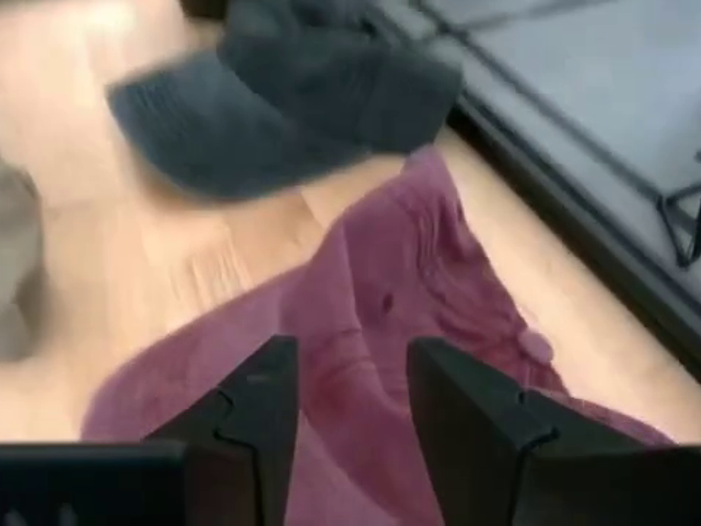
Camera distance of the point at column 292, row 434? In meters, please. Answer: 0.091 meters or so.
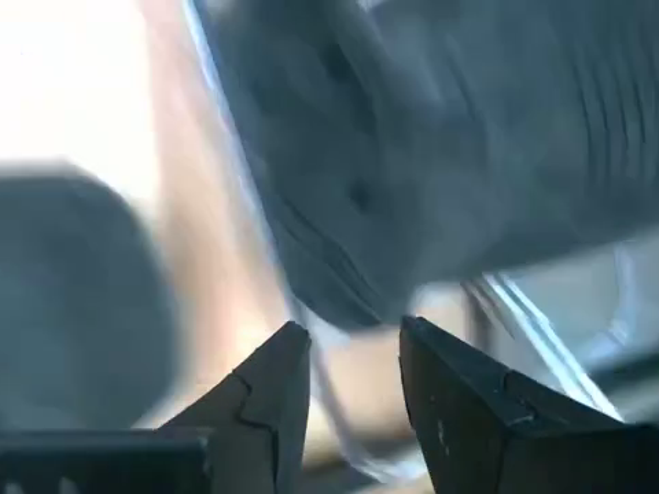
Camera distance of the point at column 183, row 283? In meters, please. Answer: 0.236 meters or so.
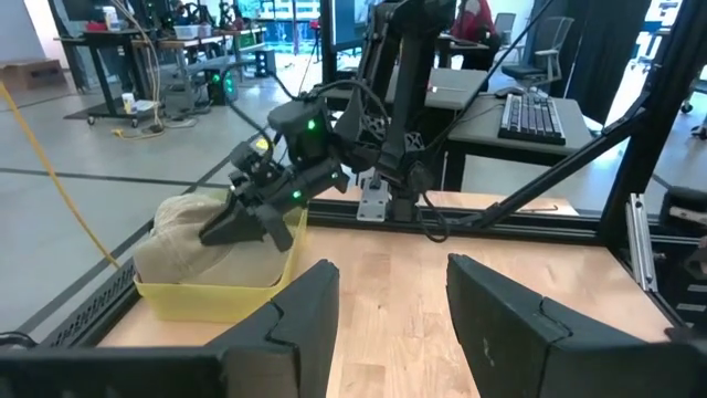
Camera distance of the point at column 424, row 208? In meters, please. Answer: 0.702 meters or so.
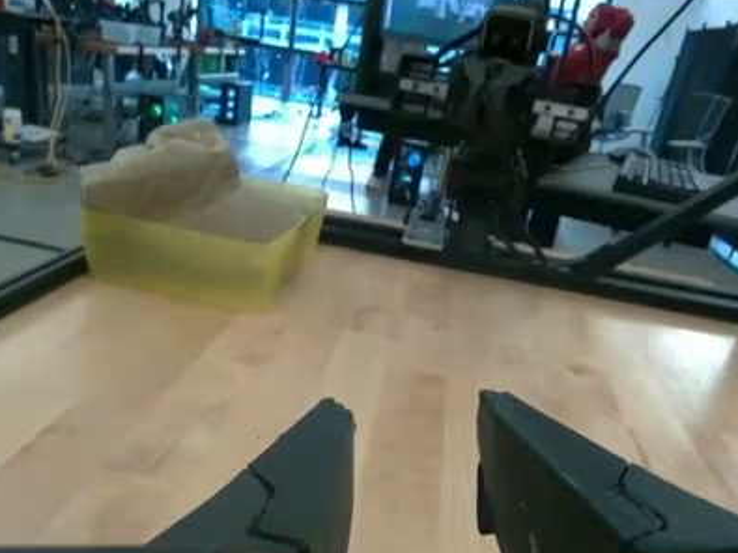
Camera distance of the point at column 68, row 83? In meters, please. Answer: 4.517 meters or so.
